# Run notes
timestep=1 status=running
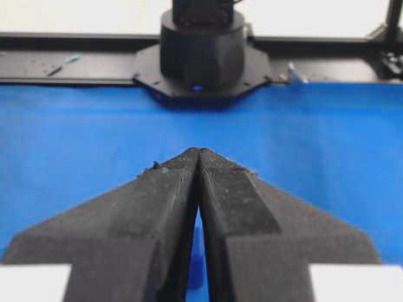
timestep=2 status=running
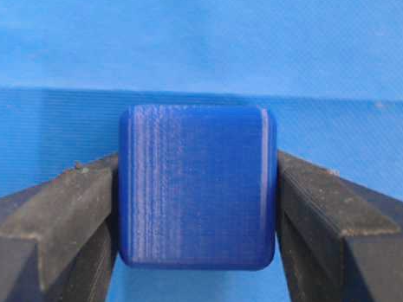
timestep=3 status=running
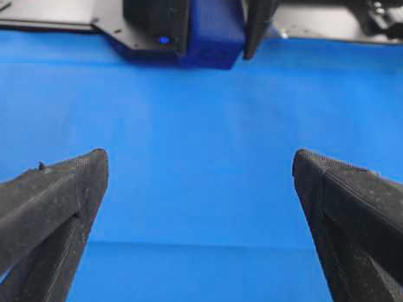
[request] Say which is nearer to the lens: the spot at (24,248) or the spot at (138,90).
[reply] spot at (24,248)
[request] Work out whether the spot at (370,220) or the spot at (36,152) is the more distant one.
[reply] spot at (36,152)
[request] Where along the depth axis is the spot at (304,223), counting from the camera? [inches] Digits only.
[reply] 20.4
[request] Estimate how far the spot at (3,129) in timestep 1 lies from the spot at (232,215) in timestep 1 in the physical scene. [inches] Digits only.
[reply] 26.4
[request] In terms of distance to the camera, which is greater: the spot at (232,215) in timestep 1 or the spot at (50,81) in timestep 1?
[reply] spot at (50,81) in timestep 1
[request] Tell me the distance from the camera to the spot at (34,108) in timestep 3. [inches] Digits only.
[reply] 23.8
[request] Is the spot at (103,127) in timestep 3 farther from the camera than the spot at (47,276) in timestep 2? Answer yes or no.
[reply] yes
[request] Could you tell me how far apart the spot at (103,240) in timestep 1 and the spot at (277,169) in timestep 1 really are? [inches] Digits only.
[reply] 22.8
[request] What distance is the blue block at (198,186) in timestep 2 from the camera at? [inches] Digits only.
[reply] 5.1
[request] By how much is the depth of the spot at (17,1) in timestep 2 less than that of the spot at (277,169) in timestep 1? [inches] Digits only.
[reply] 19.3
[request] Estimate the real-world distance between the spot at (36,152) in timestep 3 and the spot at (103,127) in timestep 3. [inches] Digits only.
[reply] 3.0
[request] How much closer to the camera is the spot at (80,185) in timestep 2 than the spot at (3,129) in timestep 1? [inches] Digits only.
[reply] 23.4
